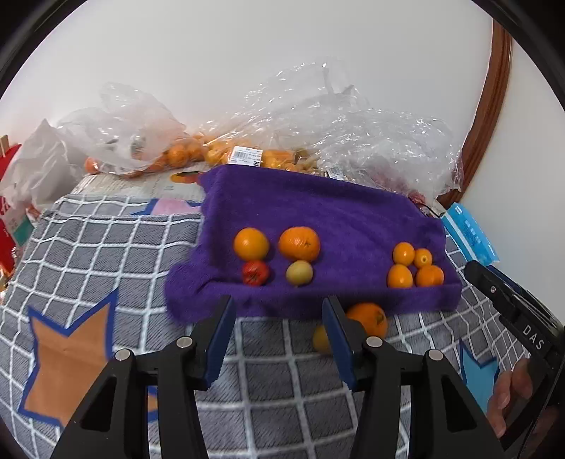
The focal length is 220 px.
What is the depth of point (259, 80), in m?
0.325
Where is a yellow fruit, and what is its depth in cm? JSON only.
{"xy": [321, 339], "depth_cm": 16.0}
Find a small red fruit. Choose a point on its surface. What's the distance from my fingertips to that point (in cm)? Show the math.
Where the fingertips would meet: pixel (278, 302), depth ≈ 13.1 cm
Small red fruit: pixel (255, 272), depth ≈ 18.8 cm
Forward = object depth - fingertip depth = 18.8 - 13.1 = 5.7 cm
Right of the fingertips ≈ -2.0 cm
Down from the fingertips ≈ -1.1 cm
Total distance = √(forward² + right² + down²) = √(5.7² + (-2.0)² + (-1.1)²) = 6.1 cm
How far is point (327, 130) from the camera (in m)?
0.343
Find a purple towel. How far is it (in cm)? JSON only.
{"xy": [318, 212], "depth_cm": 30.5}
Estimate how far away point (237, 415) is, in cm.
11.6
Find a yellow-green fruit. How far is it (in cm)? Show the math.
Pixel: (298, 272)
Edge pixels: (285, 276), (313, 269)
Size in the image = √((313 - 285)² + (276 - 269)²) = 29 px
Physical size ≈ 2.6 cm
Distance = focal length · physical size / size in the image = 220 · 2.6 / 29 = 19.7 cm
